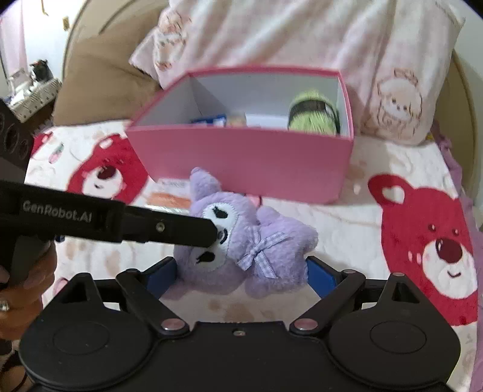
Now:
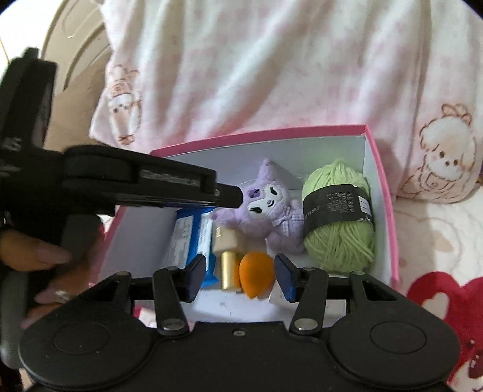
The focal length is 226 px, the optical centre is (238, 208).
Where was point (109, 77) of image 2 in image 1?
[163, 21]
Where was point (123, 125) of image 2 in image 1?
[166, 55]
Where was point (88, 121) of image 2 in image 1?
[130, 52]
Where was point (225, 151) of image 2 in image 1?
[243, 78]
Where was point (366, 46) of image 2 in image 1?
[346, 30]
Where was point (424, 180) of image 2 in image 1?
[381, 118]
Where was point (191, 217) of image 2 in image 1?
[205, 123]
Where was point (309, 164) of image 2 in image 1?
[299, 95]
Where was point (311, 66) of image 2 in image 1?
[309, 37]
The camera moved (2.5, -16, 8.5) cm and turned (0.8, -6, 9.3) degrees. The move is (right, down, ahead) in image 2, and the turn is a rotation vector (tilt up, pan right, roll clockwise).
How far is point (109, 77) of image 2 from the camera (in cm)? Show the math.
In image 1: (163, 21)
Lens distortion: too large to triangulate
Estimated depth ≈ 28.3 cm
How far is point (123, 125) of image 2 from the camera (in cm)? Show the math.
In image 1: (166, 55)
Lens distortion: too large to triangulate
Estimated depth ≈ 32.1 cm
